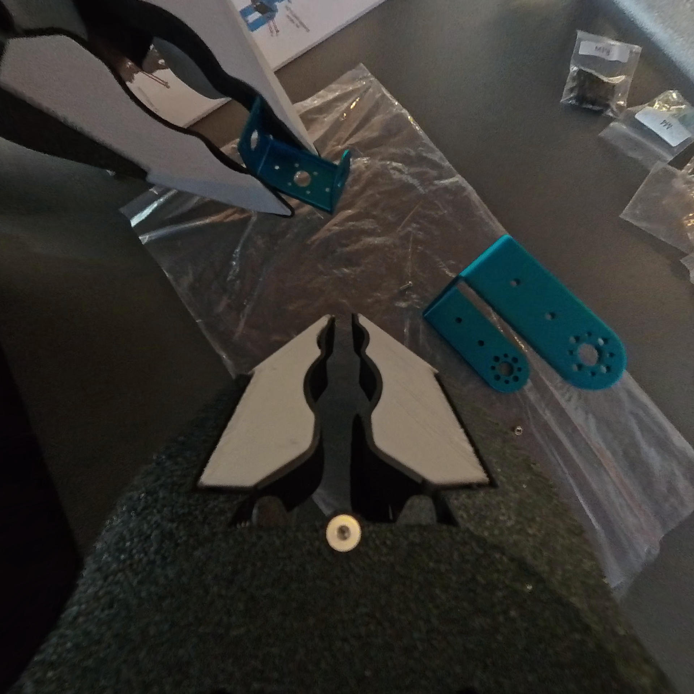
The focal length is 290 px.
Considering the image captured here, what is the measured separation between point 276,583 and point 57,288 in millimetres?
203

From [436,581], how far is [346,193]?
0.182 meters

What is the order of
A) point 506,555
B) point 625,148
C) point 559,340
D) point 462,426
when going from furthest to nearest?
point 625,148 > point 559,340 > point 462,426 > point 506,555

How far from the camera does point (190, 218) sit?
0.170m

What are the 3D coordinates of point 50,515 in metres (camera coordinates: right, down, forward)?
(-0.146, 0.083, 0.143)

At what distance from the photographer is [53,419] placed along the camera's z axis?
0.151 m

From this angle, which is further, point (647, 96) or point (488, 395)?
point (647, 96)

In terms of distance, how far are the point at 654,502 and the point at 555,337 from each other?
125mm

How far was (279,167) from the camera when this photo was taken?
146mm

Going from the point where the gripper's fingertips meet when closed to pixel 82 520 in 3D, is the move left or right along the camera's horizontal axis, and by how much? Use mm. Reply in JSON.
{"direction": "left", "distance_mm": 130}

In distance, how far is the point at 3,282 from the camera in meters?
0.162

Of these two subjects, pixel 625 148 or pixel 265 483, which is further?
pixel 625 148

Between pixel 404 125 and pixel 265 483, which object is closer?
pixel 265 483

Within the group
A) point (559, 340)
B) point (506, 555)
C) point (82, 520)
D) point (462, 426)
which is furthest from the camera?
point (82, 520)

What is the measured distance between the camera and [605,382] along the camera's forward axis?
0.335 feet

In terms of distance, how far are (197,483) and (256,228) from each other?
0.146 metres

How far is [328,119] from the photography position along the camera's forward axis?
0.181 m

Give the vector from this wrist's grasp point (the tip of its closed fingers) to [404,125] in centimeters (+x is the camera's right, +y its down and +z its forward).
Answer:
(3.6, -12.2, 2.9)

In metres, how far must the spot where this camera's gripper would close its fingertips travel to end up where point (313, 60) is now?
0.174

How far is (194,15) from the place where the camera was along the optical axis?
104 mm

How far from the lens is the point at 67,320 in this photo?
16.0 cm

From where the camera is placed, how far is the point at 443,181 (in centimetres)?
17.6

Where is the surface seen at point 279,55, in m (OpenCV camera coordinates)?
(-0.044, -0.188, 0.187)

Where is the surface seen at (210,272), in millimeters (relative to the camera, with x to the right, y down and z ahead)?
(-77, -42, 165)

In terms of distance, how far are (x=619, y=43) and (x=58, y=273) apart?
36.9cm

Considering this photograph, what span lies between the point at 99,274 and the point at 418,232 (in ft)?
0.600

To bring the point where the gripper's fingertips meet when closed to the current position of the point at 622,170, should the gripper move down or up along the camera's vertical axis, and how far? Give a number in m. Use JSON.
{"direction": "up", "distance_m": 0.092}
